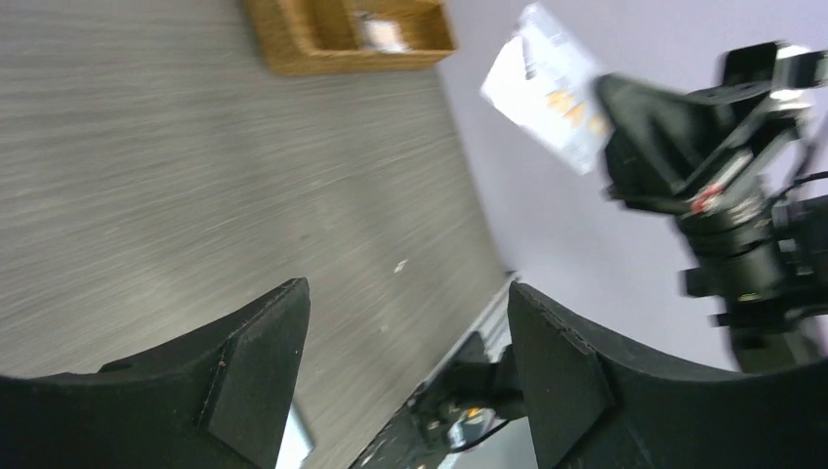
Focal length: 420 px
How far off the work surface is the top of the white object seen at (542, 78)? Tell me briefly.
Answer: It reaches 12 in.
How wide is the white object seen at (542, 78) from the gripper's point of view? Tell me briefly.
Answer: My estimate is 2 in.
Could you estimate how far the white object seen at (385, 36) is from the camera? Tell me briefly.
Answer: Somewhere near 20 in.
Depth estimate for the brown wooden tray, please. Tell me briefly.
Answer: The camera is 17 in from the brown wooden tray.
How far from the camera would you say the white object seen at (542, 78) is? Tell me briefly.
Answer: It's 9 in away.
